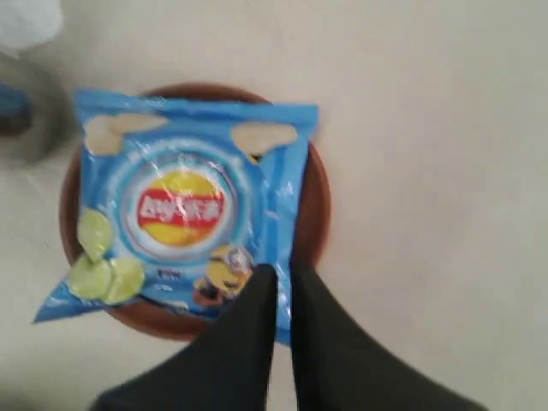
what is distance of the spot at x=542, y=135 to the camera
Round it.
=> The spot at x=542, y=135 sits about 28 cm away.
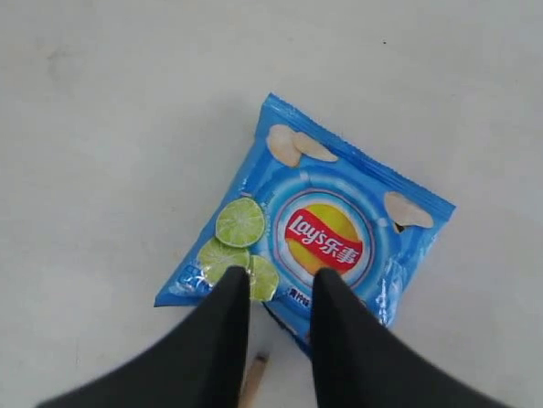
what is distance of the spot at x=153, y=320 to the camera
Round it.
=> The spot at x=153, y=320 sits about 25 cm away.
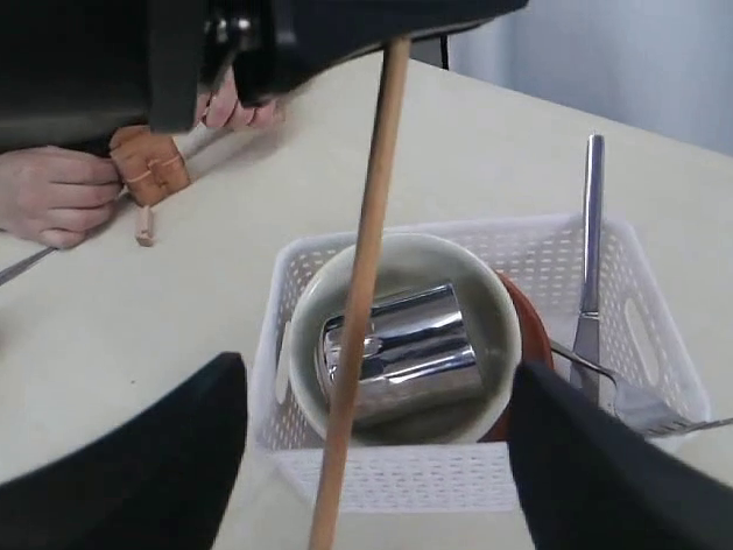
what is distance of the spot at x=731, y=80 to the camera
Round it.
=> The spot at x=731, y=80 sits about 70 cm away.
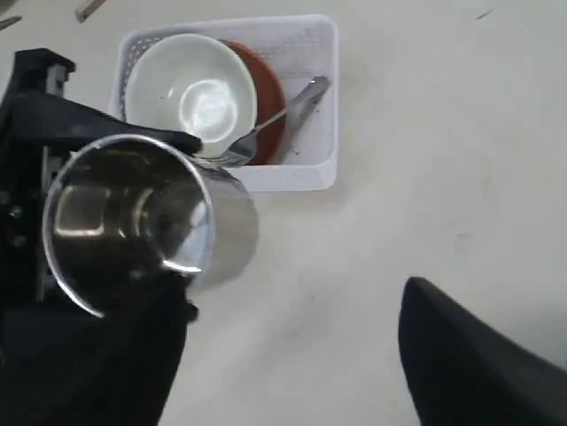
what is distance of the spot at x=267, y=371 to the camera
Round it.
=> The spot at x=267, y=371 sits about 40 cm away.
